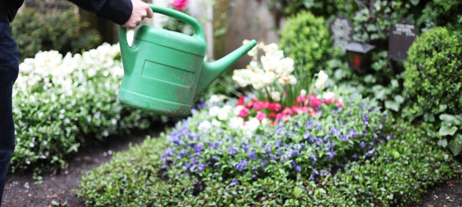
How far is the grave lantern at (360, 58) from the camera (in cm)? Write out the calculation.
Opposite edges: (360, 42), (360, 71)
True size ≈ 23.0 cm
Apparent size = 71 − 42 = 29 px
Focal length ≈ 440 px
Distance from the camera = focal length × true size / apparent size = 440 × 23.0 / 29 = 349.0 cm
